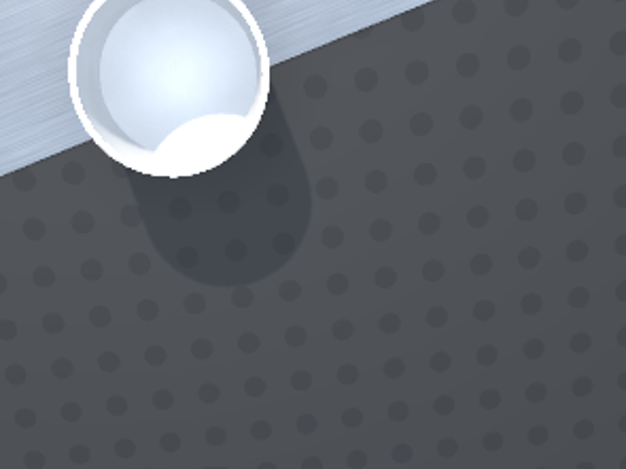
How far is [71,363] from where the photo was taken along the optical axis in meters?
0.51

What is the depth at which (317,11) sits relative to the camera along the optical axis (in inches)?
19.28

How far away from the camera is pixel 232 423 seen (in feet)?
1.72

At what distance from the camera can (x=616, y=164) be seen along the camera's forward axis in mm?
520

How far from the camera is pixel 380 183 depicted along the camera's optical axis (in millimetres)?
509

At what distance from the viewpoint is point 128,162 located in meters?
0.41

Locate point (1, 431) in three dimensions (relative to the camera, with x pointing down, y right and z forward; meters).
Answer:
(0.117, -0.185, 0.512)

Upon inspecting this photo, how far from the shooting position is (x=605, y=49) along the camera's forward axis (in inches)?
20.04

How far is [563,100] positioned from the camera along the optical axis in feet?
1.68

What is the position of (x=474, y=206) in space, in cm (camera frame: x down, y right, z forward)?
(-1.4, 8.9, 51.7)
